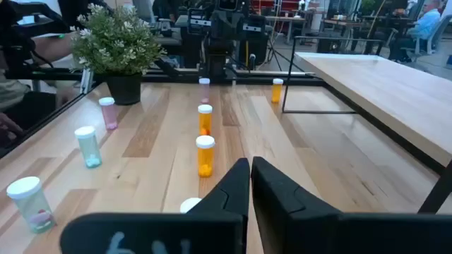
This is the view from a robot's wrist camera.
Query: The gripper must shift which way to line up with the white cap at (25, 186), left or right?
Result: left
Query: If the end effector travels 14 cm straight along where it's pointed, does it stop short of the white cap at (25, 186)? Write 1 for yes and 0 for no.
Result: 0
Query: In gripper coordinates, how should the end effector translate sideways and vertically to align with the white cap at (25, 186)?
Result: left: 22.0 cm, down: 8.2 cm
